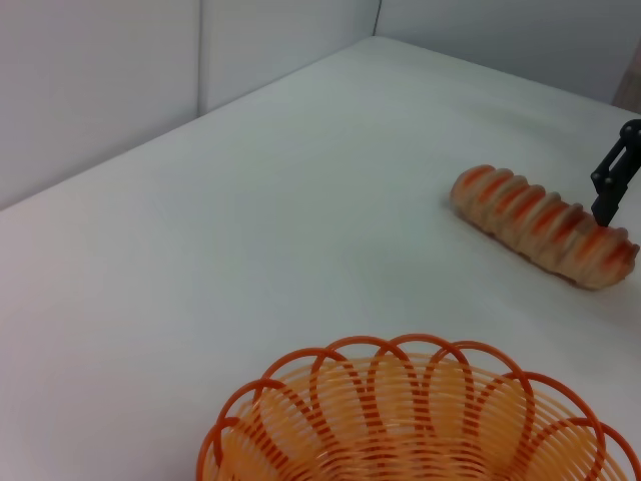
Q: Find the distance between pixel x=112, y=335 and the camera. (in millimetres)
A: 327 millimetres
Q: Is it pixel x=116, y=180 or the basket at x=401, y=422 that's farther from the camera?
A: Pixel x=116, y=180
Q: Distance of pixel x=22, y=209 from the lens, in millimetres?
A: 403 millimetres
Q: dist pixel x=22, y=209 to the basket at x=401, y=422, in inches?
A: 10.9 inches
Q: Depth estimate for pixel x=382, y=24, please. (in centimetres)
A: 86.2 centimetres
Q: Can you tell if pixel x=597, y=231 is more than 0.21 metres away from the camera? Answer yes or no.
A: Yes
